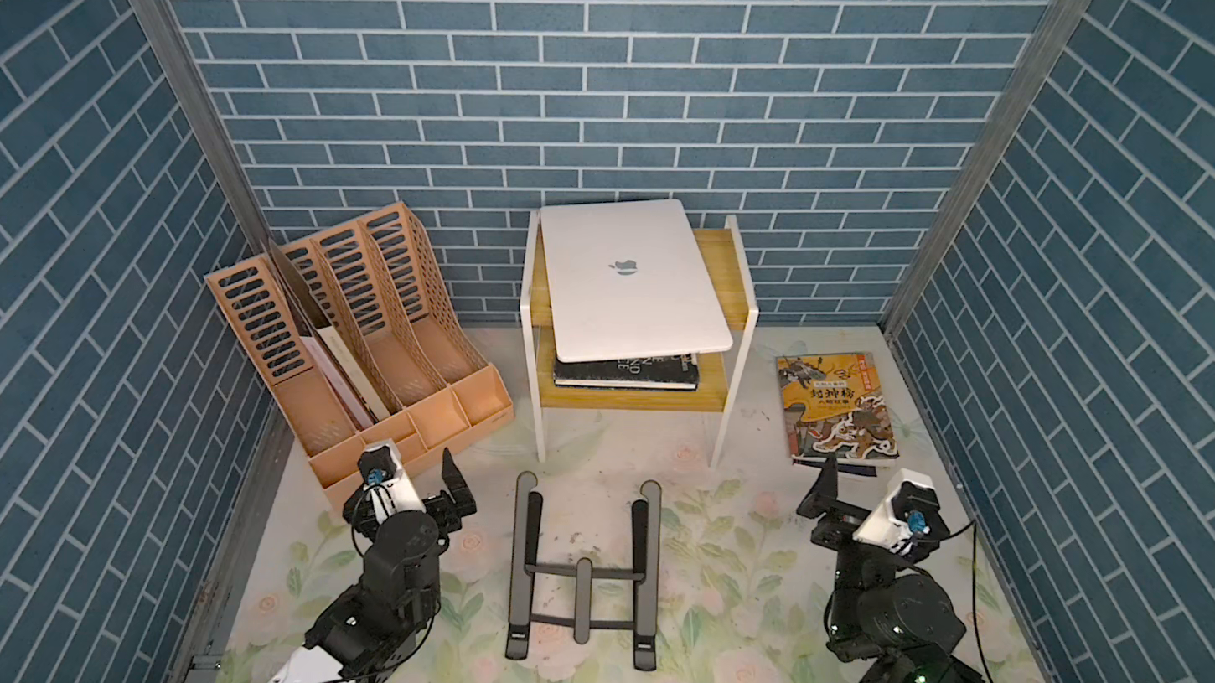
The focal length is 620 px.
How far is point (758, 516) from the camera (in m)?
0.969
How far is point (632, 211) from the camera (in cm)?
90.3
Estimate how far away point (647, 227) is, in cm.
87.9
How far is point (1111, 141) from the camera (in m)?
0.763
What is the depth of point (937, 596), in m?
0.543
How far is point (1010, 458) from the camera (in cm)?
94.0
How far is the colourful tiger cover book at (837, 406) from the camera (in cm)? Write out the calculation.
Edge pixels: (786, 410), (888, 403)
Real size ≈ 17.5 cm
Apparent size = √((888 − 786)² + (410 − 403)²) = 102 px
Distance = focal length × real size / apparent size = 620 × 17.5 / 102 = 106.4 cm
